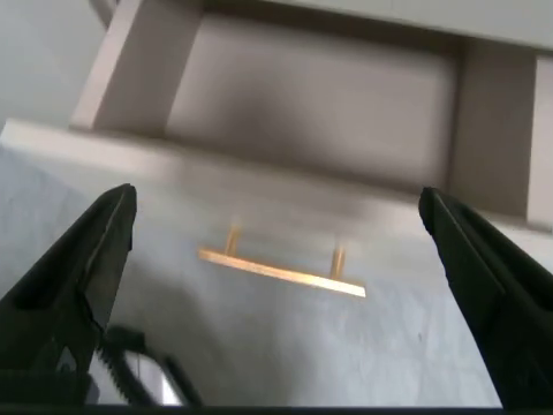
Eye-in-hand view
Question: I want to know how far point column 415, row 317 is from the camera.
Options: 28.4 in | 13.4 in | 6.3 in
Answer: 28.4 in

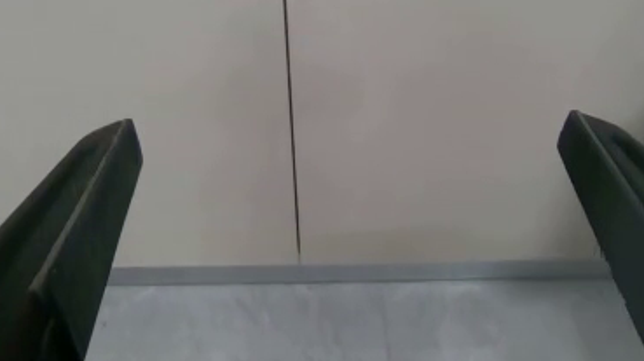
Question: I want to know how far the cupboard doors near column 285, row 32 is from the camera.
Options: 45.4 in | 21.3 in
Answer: 21.3 in

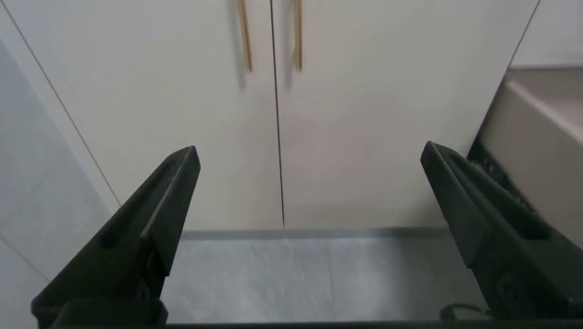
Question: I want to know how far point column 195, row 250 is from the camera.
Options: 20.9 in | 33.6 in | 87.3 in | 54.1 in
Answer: 33.6 in

